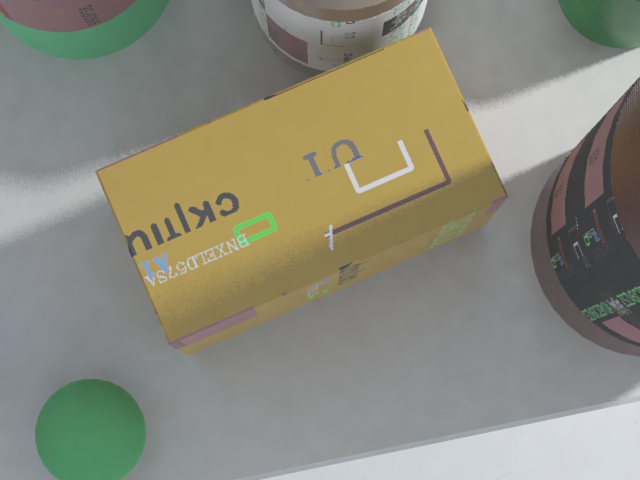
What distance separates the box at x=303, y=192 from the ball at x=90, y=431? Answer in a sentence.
A straight line from the box at x=303, y=192 to the ball at x=90, y=431 would be 11.4 cm long.

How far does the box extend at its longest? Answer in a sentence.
Lengthwise, the box comes in at around 12.2 cm.

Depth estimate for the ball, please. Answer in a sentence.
The ball is at a depth of 50.9 cm.

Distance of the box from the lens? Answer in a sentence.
From the lens, the box is about 48.5 cm away.

